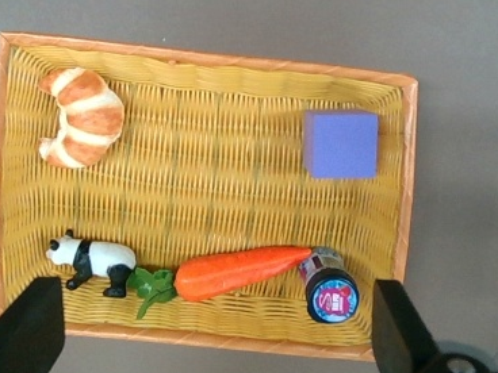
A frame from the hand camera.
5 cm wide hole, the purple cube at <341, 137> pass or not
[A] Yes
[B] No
[B] No
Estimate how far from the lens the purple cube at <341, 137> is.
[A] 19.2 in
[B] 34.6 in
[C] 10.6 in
[A] 19.2 in
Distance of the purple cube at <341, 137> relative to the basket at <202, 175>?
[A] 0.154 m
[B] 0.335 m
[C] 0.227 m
[A] 0.154 m
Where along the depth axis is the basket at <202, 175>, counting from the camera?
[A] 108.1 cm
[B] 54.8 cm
[B] 54.8 cm
